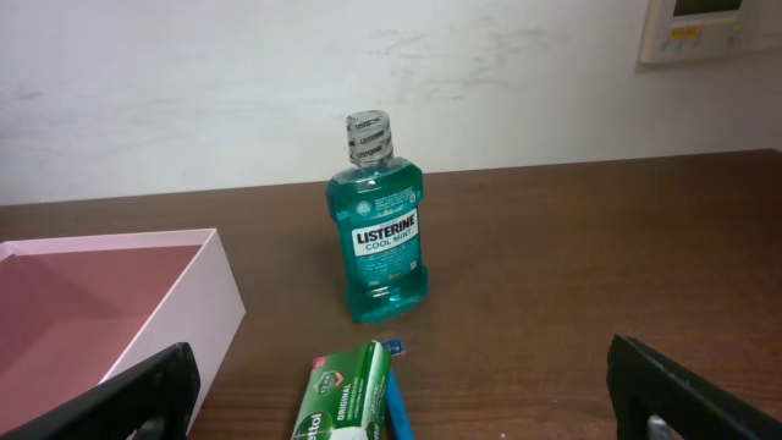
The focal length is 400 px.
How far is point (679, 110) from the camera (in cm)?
57.3
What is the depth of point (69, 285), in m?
0.359
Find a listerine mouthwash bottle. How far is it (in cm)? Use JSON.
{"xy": [375, 190], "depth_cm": 28.9}
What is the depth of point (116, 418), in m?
0.068
